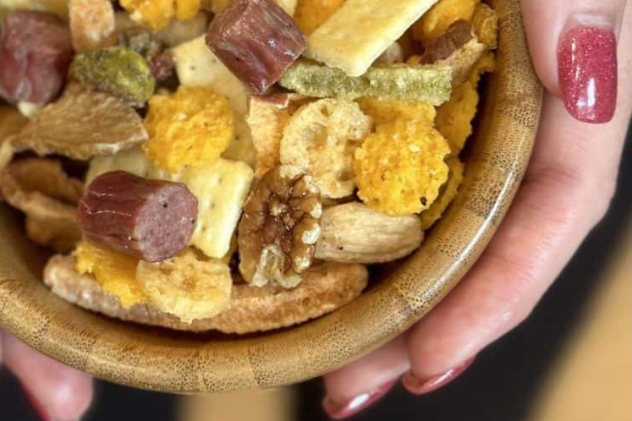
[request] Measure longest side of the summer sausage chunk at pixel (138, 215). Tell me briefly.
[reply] 1.0 inches.
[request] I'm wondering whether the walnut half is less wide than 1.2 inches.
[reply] yes
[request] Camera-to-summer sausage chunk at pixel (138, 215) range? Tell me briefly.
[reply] Estimated at 12.8 inches.
